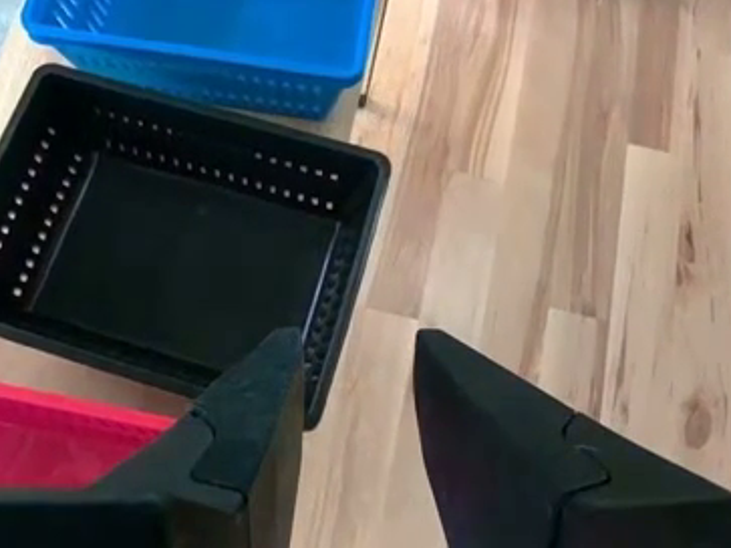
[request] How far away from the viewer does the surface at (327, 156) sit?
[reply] approx. 0.27 m
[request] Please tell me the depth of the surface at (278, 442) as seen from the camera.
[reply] approx. 0.07 m
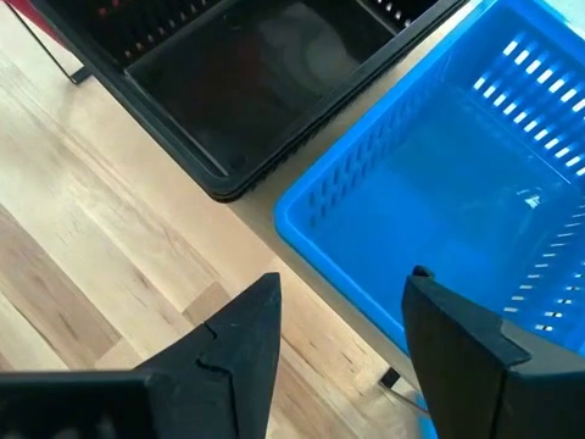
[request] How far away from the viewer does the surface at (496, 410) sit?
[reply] approx. 0.06 m
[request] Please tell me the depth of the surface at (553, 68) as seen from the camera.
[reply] approx. 0.19 m
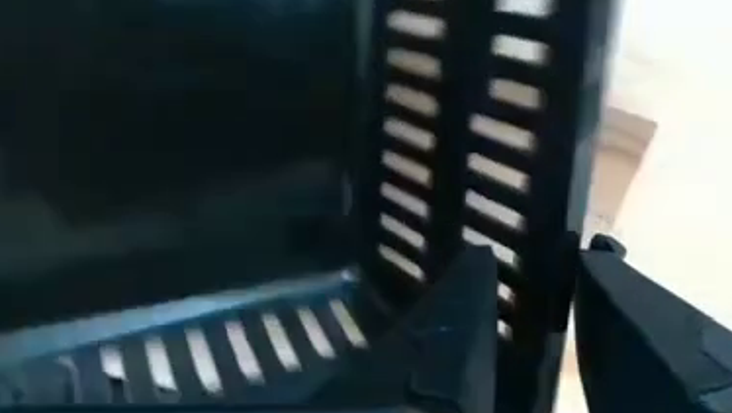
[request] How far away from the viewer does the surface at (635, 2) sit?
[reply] approx. 0.12 m
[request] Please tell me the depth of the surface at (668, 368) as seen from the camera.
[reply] approx. 0.06 m
